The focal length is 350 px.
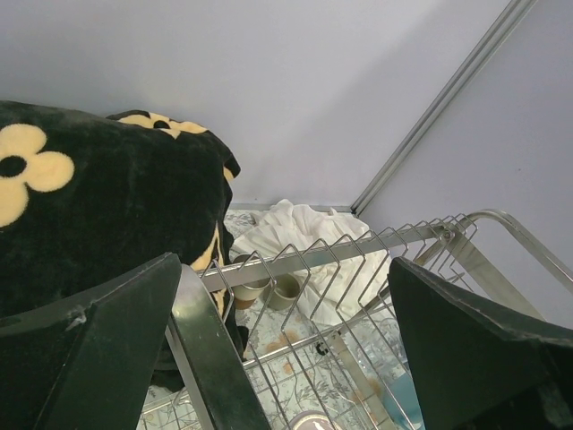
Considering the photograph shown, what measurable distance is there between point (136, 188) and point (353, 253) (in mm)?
257

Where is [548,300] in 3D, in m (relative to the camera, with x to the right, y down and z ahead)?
(0.529, 0.164, 0.702)

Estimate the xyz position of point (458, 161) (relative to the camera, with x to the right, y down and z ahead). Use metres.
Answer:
(0.412, -0.142, 0.842)

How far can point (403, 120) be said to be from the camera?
0.880 metres

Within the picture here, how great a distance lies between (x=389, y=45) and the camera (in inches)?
26.94

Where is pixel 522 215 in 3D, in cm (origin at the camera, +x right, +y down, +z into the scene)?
(49.5, -1.0, 73.2)

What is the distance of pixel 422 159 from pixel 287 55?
1.595 ft

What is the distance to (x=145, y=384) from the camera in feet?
0.386

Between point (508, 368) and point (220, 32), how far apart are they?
0.594 m

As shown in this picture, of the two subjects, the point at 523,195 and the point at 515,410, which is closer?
the point at 515,410

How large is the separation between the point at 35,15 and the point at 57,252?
32.4cm

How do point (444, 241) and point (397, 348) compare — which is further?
point (397, 348)

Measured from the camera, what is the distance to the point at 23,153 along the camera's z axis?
1.136 feet

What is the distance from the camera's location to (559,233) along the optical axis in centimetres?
67.9

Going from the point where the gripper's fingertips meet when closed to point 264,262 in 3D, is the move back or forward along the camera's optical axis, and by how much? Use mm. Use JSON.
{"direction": "forward", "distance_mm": 109}

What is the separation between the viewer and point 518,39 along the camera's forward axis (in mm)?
724

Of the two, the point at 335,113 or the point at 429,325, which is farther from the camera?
the point at 335,113

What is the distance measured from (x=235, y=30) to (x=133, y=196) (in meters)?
0.328

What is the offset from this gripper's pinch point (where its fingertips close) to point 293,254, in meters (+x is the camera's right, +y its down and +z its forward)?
(0.007, 0.009, 0.126)

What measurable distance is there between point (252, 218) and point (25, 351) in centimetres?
77.3

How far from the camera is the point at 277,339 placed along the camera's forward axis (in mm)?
640

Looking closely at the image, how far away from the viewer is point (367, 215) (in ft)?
3.575

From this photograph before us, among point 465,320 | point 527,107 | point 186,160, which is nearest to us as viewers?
point 465,320

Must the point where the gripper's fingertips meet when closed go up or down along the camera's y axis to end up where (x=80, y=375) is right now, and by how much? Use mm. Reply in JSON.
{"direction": "down", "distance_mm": 18}

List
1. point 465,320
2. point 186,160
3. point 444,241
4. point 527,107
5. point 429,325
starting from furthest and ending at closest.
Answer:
point 527,107 → point 186,160 → point 444,241 → point 429,325 → point 465,320

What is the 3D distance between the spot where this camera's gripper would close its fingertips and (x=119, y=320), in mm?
68

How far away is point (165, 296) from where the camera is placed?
13.5 cm
